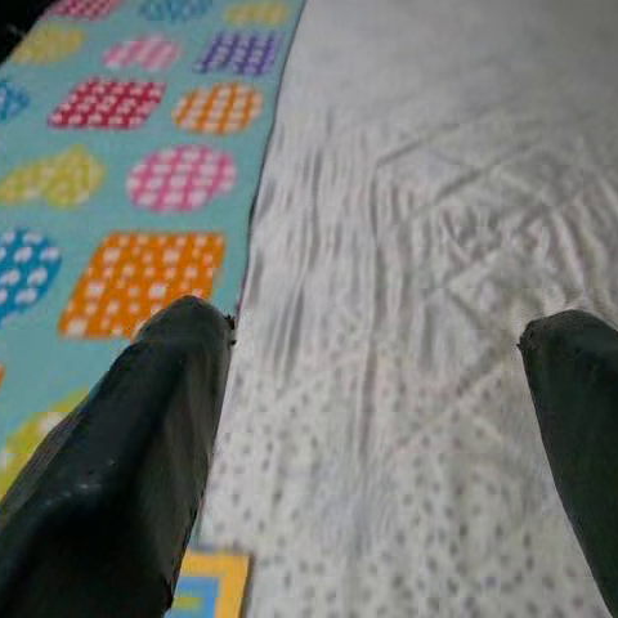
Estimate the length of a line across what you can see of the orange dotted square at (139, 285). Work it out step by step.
Actual size ~ 12.8 cm
Edges: (76, 285), (211, 285)
Size in the image = 211 - 76 = 135 px
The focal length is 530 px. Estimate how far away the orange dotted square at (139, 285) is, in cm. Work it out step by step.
Distance = focal length * actual size / size in the image = 530 * 12.8 / 135 = 50.3 cm
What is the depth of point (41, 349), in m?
0.45
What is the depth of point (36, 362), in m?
0.44
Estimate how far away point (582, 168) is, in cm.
63.2
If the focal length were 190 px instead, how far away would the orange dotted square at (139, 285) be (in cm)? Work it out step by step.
Distance = focal length * actual size / size in the image = 190 * 12.8 / 135 = 18.0 cm
